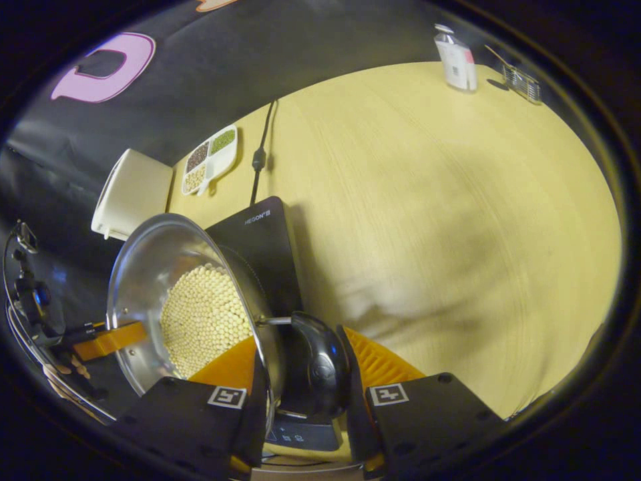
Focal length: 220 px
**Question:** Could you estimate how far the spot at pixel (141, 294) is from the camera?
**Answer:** 0.208m.

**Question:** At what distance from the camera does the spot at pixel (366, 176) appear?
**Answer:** 0.245m.

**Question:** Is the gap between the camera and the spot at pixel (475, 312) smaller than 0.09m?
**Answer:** Nope.

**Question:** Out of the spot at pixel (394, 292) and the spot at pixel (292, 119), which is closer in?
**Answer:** The spot at pixel (394, 292).

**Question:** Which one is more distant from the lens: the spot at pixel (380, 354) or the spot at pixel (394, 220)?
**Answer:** The spot at pixel (394, 220).

